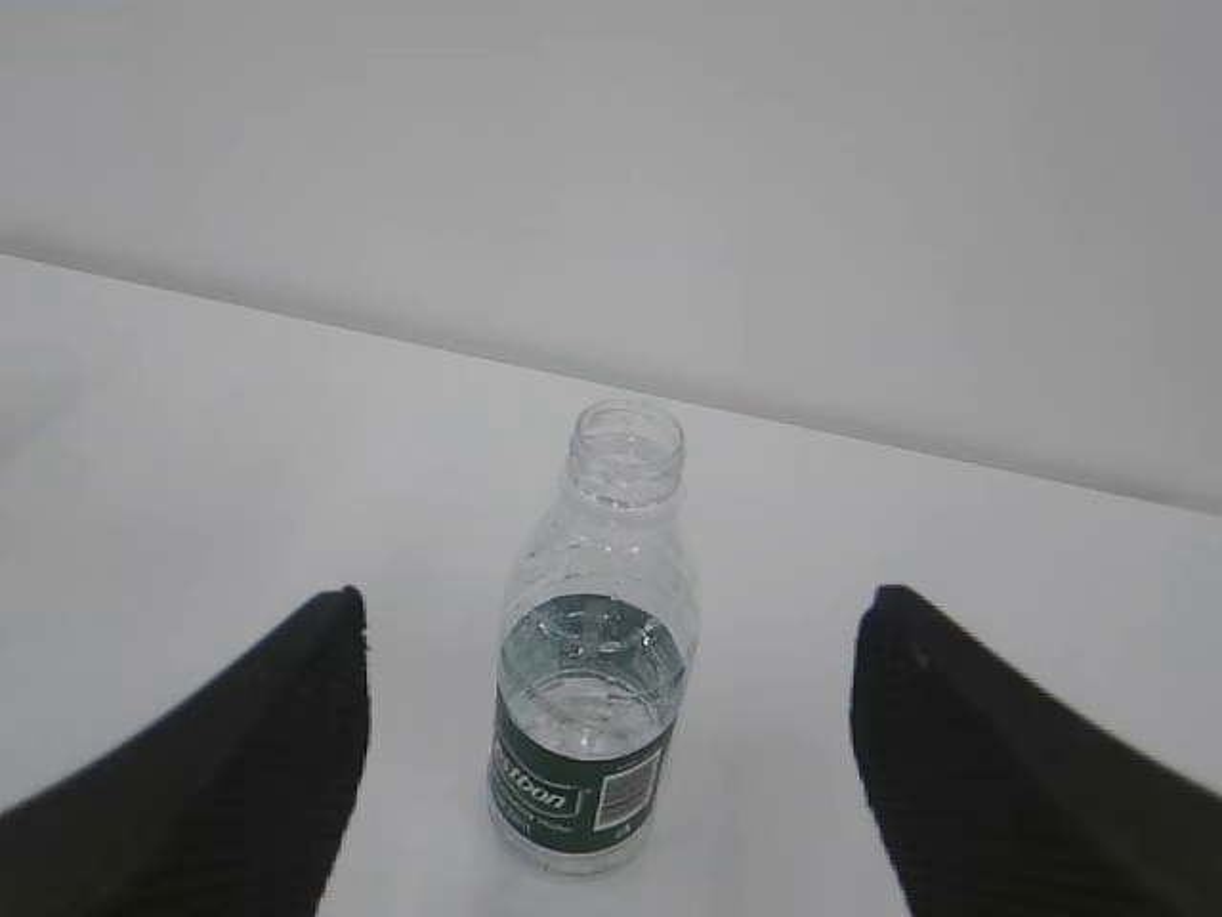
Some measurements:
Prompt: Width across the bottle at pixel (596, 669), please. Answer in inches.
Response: 2

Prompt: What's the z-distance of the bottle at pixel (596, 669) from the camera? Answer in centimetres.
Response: 26

